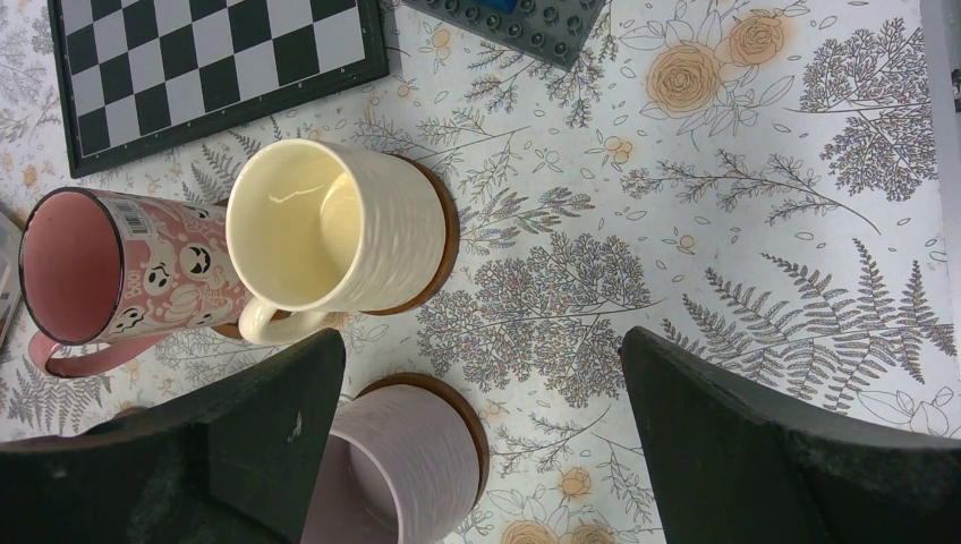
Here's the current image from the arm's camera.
Prompt: Tell the distance of the fingers tips to the white cup seen at column 334, row 214. No need to be exact.
Response: About 21cm

Prompt: Along the line the hand is pointing, how far ahead of the fingertips does the pink cup seen at column 128, row 277 lie? No need to be exact.
Response: About 8cm

Prompt: lateral delta fingertips to the pink cup seen at column 128, row 277
No need to be exact.
Response: Left by 18cm

